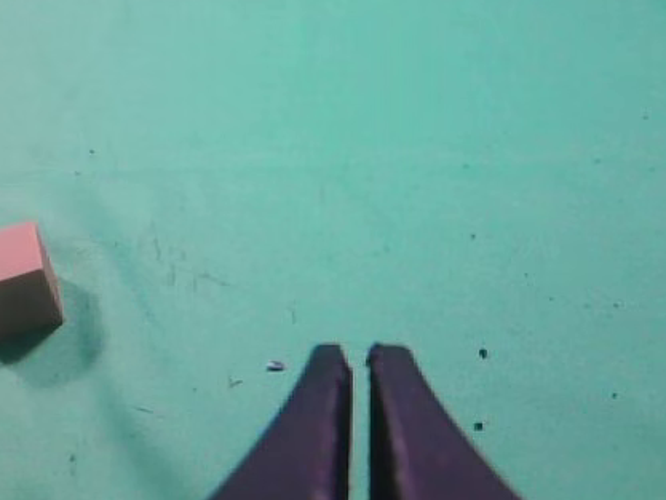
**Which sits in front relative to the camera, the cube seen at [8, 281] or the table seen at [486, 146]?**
cube

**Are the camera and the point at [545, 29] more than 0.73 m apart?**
No

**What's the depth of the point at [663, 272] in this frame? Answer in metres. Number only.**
0.312

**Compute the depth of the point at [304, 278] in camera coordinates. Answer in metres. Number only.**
0.326

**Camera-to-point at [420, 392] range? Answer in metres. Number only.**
0.100

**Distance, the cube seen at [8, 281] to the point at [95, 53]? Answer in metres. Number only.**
0.231

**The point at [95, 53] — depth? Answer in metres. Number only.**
0.484

